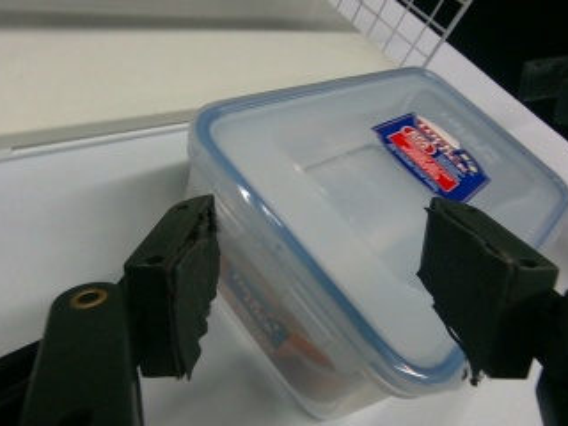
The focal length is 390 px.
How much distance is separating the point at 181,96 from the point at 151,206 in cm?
7.7

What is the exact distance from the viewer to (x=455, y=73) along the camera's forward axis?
470 millimetres

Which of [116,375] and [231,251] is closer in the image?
[116,375]

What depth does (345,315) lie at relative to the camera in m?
0.113

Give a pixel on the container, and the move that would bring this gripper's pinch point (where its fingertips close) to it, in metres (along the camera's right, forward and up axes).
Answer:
(371,220), offset (0.022, 0.029, 0.005)

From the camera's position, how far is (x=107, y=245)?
0.556 feet

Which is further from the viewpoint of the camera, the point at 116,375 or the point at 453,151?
the point at 453,151

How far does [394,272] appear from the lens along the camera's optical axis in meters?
0.129

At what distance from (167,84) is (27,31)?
3.08 inches

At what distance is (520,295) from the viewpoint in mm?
72

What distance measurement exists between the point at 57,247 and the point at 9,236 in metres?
0.018

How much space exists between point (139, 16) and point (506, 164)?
0.249 m

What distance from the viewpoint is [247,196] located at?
12.6cm

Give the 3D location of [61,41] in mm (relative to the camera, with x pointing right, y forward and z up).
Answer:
(-127, 218, 97)

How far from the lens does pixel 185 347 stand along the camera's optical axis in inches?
2.97

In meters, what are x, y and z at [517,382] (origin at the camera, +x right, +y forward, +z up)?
(0.127, 0.207, -0.092)

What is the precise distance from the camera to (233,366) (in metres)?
0.157

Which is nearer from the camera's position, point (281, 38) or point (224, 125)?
point (224, 125)
